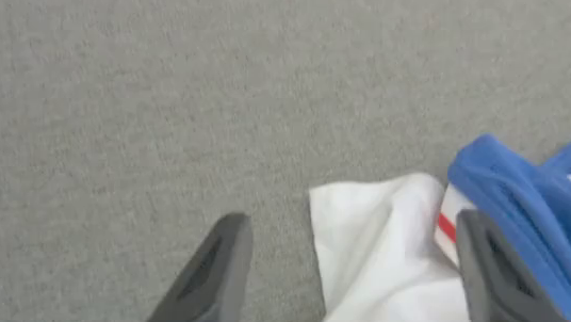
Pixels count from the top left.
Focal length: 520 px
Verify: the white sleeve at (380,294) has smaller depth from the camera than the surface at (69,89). Yes
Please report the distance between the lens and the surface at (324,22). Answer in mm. It's about 245 mm away.
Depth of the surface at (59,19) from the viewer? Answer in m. Looks like 0.234 m.
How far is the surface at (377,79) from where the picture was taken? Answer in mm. Its depth is about 229 mm.
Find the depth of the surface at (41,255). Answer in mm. Roughly 177 mm from the viewpoint.
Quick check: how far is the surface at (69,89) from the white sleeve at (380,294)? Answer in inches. Approximately 5.7 in.
